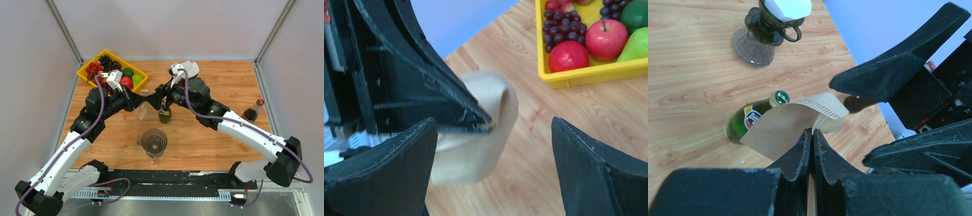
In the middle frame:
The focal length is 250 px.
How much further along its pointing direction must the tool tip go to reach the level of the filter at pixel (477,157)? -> around 0.7 cm
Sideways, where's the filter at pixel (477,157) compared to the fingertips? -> left: 0.8 cm
